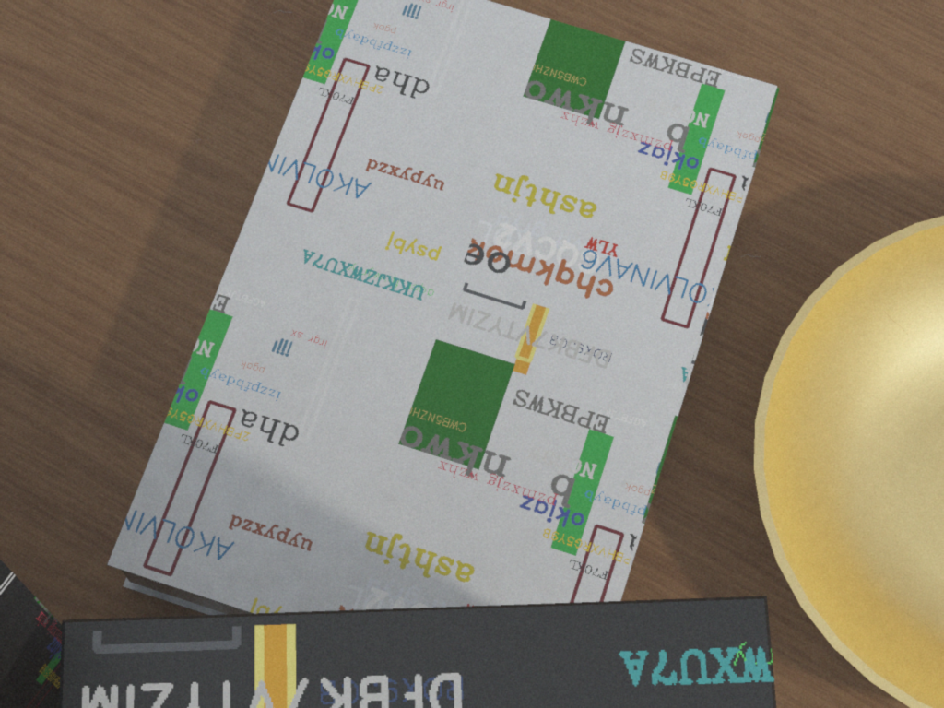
i need the depth for the surface at (x=375, y=126)
A. 65.0 cm B. 34.4 cm
Answer:
A
what is distance of the surface at (x=849, y=269) to the camera
A. 38.4 cm B. 62.4 cm
Answer:
B
What is the depth value of the surface at (x=483, y=331)?
A. 129.1 cm B. 62.7 cm
Answer:
B
Estimate the true distance between the surface at (x=375, y=126) and the surface at (x=271, y=456).
A. 5.9 cm B. 11.7 cm C. 1.5 cm D. 3.0 cm
Answer:
B
Depth to the surface at (x=377, y=381), please.
A. 126.5 cm B. 62.1 cm
Answer:
B
